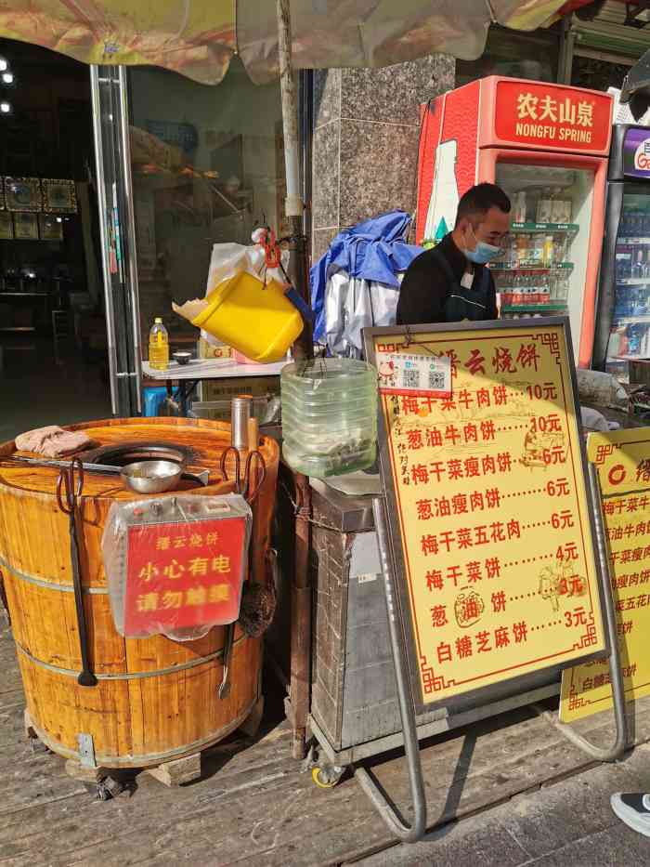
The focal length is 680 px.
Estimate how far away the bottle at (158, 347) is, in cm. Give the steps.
Opposite edges: (158, 316), (158, 370)
Real span: about 31.5 cm
Span in pixels = 370 - 316 = 54 px
Distance from the camera = focal length * real span / span in pixels = 680 * 31.5 / 54 = 396.7 cm
